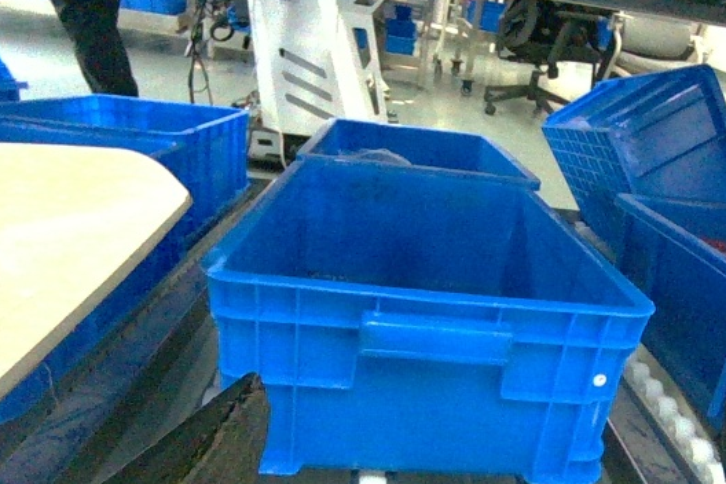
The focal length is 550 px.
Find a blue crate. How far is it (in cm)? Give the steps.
Pixel: (428, 323)
Edges: (211, 312), (641, 330)
Apparent span = √((641 − 211)² + (330 − 312)²) = 430 px
True span ≈ 30.1 cm
Depth = focal length × true span ÷ apparent span = 550 × 30.1 ÷ 430 = 38.5 cm
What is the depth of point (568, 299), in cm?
54.4
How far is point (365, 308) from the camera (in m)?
0.367
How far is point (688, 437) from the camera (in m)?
0.560
